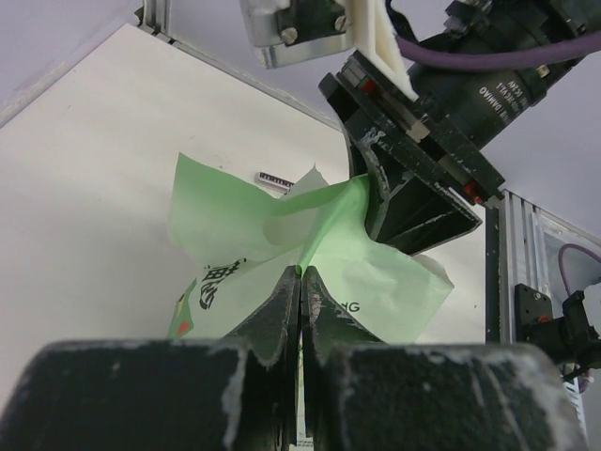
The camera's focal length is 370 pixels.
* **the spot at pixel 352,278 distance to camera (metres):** 0.205
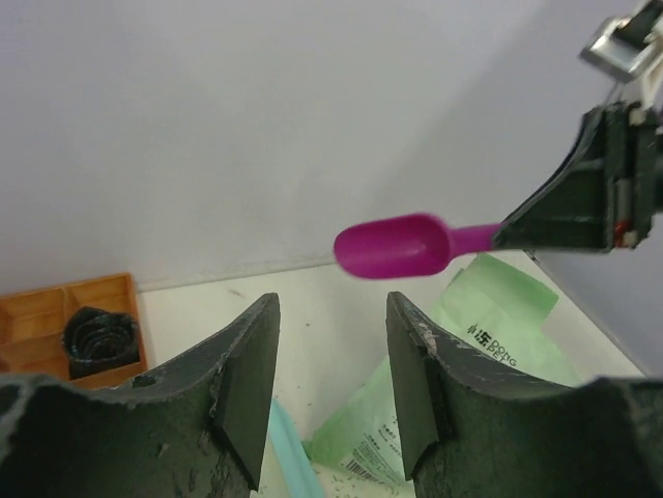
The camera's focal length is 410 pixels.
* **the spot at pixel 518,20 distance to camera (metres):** 0.589
